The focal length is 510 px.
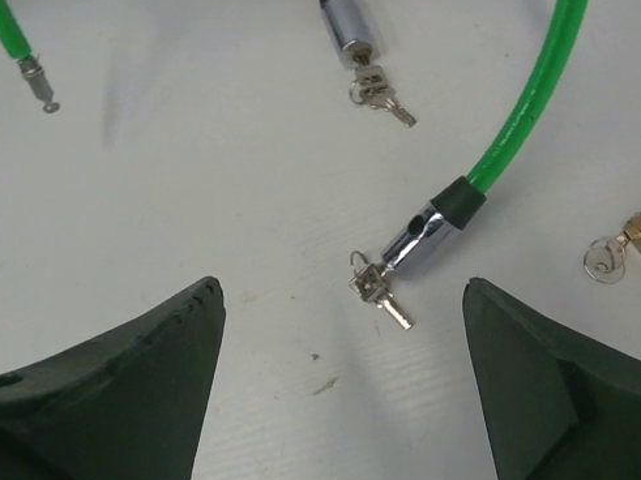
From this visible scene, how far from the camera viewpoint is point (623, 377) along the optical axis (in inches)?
2.99

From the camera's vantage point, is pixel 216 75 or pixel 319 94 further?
pixel 216 75

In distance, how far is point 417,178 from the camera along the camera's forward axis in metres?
0.290

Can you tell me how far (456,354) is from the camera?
25.6cm

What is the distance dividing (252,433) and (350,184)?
14.7cm

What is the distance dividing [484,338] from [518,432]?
0.096 ft

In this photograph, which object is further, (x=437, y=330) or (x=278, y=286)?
(x=278, y=286)

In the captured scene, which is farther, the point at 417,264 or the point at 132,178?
the point at 132,178

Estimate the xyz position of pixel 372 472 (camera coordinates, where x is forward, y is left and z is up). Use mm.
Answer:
(249, -26, -114)

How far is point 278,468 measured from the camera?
0.261m

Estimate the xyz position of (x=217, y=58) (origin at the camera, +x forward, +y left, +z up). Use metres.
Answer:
(0.353, 0.071, 0.126)

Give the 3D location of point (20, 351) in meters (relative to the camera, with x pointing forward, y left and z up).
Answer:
(0.320, 0.183, -0.068)

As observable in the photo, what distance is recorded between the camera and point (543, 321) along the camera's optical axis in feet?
0.347

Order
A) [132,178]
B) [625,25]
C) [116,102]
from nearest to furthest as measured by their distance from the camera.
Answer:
[625,25] < [132,178] < [116,102]

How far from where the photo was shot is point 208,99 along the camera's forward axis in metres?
0.344

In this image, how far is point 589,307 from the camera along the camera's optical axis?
0.246 meters

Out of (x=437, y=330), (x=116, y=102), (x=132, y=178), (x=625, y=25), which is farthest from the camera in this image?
(x=116, y=102)

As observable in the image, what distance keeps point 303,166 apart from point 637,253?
18.9 cm

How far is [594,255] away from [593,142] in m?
0.065

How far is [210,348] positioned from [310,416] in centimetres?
14.3

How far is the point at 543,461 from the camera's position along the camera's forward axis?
90 millimetres

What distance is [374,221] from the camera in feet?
0.946

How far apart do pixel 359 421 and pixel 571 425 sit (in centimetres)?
19.1
